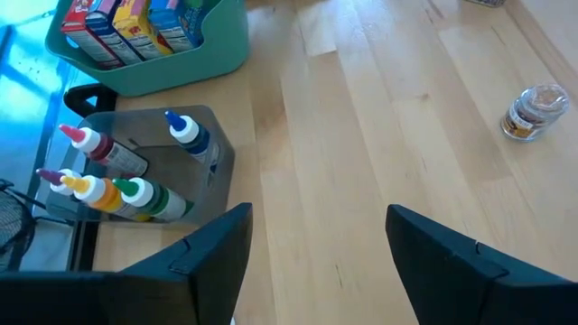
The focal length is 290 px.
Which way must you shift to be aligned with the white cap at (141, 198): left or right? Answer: Left.
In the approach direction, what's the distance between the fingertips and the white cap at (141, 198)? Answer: 16.9 cm.
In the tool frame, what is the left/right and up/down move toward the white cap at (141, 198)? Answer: Left: 16.3 cm, down: 7.7 cm.
